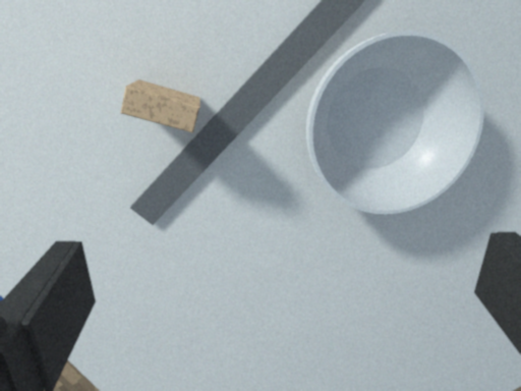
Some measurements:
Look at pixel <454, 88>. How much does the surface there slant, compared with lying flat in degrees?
~62°
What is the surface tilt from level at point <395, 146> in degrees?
~0°
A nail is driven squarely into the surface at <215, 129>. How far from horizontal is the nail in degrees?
~90°
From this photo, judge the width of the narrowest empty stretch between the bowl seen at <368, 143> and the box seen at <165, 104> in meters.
~0.064 meters
